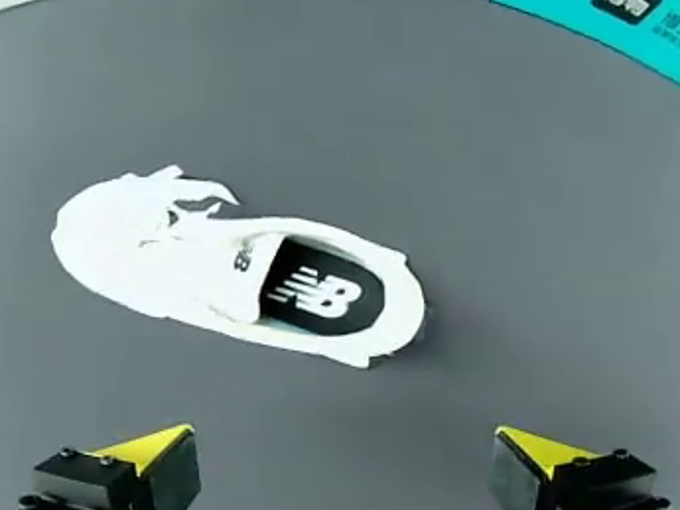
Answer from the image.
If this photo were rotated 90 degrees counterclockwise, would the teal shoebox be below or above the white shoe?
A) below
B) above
B) above
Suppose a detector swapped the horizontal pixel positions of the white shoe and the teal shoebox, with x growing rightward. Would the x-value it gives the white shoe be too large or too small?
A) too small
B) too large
B) too large
